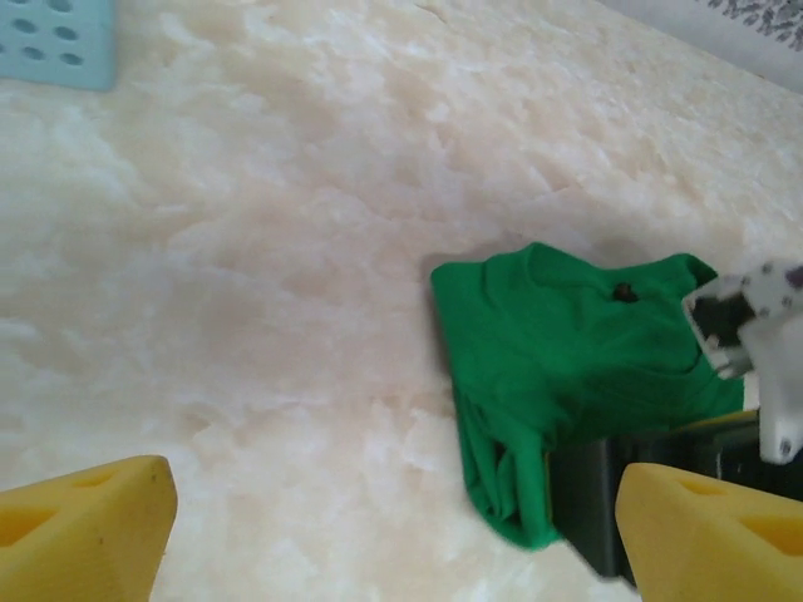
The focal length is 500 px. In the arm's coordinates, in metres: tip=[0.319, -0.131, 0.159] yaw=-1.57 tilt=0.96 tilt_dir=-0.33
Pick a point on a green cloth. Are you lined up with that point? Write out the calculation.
Green cloth: pixel (565, 358)
Going straight down, the gripper lands at: (254, 510)
Gap right in the image: about 0.158 m
Gap up in the image: about 0.083 m
Image right, in the arm's axes = (cos(yaw), sin(yaw)) = (cos(-1.57), sin(-1.57)) = (0.001, -1.000)
Image up, in the arm's axes = (-sin(yaw), cos(yaw)) = (1.000, 0.001)
Move = gap right * image right + gap up * image up = 0.158 * (0.001, -1.000) + 0.083 * (1.000, 0.001) = (0.083, -0.158) m
Target = tip + move = (0.319, -0.131) + (0.083, -0.158) = (0.402, -0.289) m
Length of the move = sqrt(0.083^2 + (-0.158)^2) = 0.178 m
Lined up (within 0.02 m)? 0.178 >= 0.02, so no
